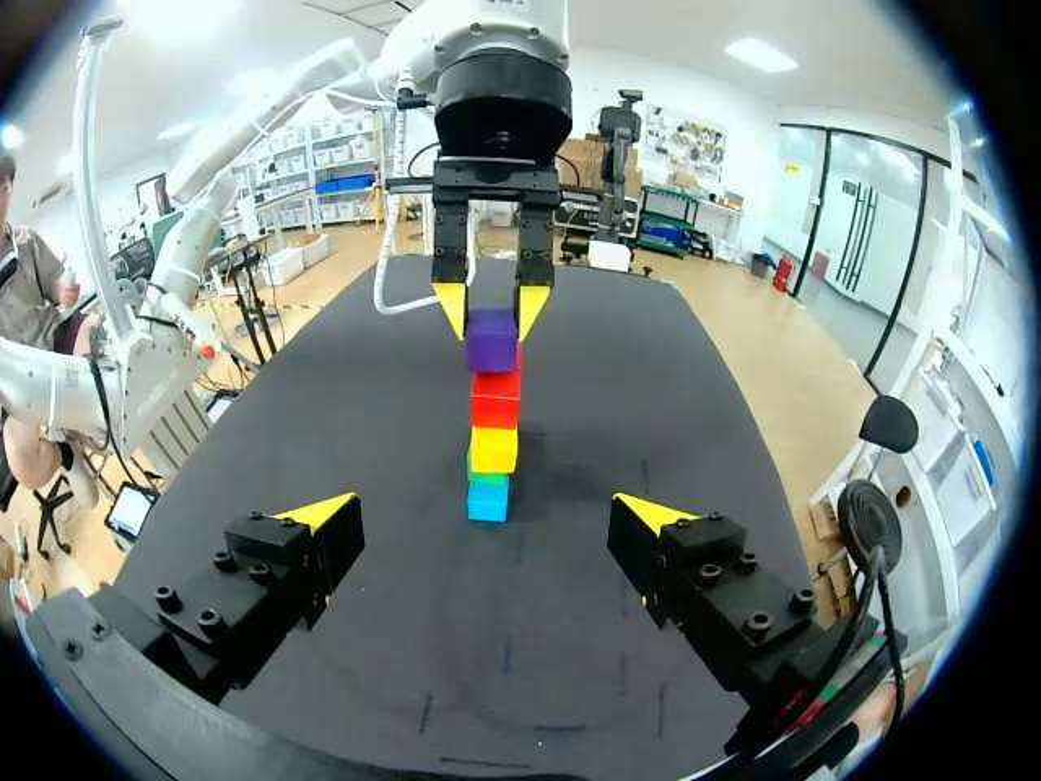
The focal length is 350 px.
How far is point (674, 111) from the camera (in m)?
2.660
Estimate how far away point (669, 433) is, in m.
0.346
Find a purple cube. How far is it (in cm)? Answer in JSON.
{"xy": [492, 339], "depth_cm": 20.5}
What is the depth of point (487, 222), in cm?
367.4
